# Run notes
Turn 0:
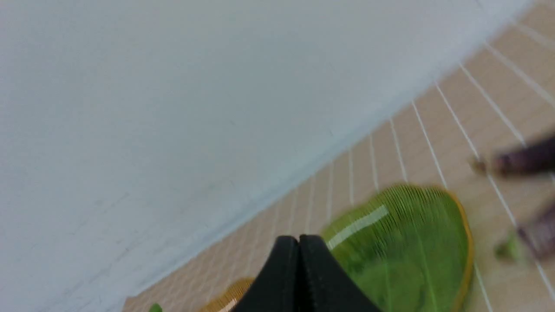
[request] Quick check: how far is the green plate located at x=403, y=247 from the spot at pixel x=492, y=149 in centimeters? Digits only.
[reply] 17
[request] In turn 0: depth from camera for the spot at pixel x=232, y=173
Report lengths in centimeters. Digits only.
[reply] 90
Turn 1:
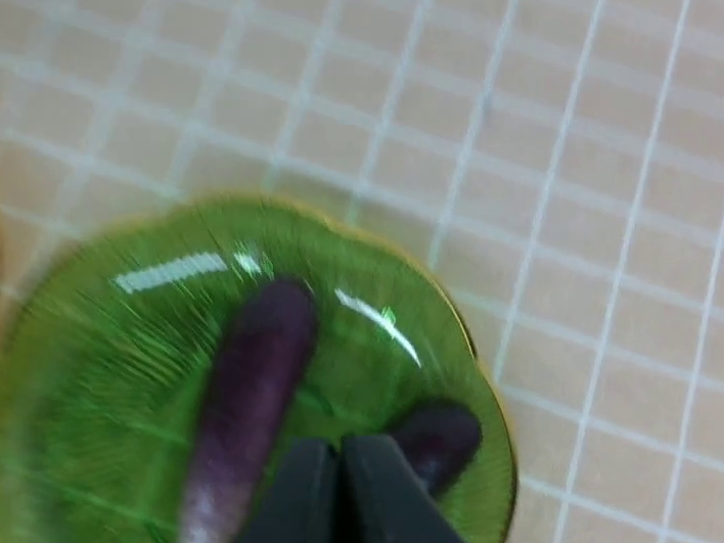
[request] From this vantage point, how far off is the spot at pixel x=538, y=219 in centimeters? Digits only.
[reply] 52
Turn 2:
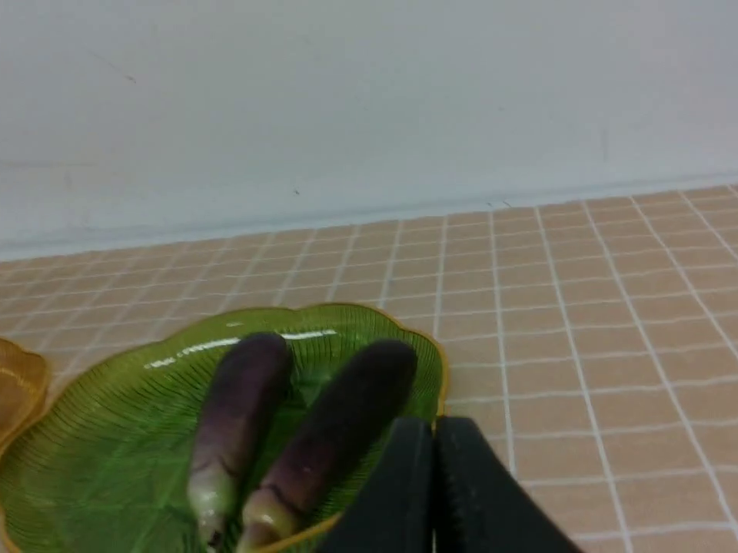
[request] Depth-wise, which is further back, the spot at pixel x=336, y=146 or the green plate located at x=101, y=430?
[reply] spot at pixel x=336, y=146
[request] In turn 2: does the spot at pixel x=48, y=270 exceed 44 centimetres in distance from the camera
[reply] Yep
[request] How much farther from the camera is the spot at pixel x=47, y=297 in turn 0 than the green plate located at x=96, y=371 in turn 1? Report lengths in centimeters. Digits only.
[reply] 72
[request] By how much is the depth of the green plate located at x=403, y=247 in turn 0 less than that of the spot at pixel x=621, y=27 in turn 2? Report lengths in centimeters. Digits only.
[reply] 19
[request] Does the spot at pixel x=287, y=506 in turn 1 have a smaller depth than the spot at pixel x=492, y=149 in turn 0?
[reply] Yep
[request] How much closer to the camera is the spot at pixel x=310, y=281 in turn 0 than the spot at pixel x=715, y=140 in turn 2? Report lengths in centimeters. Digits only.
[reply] 62
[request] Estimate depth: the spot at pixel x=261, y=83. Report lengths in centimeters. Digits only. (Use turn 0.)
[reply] 78
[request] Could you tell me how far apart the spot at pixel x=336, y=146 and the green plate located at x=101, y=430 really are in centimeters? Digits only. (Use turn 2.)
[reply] 42
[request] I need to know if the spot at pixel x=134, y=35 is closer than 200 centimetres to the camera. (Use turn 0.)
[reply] Yep
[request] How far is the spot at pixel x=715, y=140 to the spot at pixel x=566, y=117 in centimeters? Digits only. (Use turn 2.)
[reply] 16
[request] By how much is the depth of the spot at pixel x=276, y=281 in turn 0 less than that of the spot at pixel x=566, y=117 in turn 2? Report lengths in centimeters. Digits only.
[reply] 63
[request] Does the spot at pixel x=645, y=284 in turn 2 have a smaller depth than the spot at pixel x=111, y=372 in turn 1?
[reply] Nope
